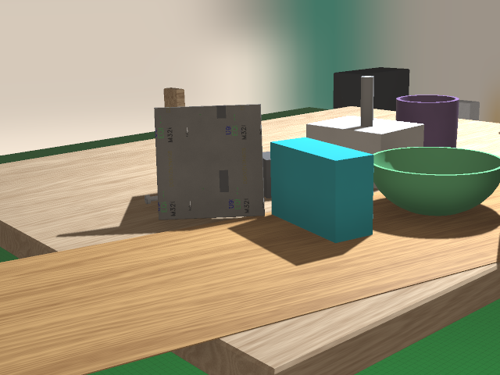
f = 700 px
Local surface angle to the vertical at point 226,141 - 13°
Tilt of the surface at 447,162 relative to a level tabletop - 71°
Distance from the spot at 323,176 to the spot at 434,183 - 4.0 inches
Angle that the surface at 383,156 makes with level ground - 82°
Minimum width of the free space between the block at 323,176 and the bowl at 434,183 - 1.4 inches
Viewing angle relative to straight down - 76°
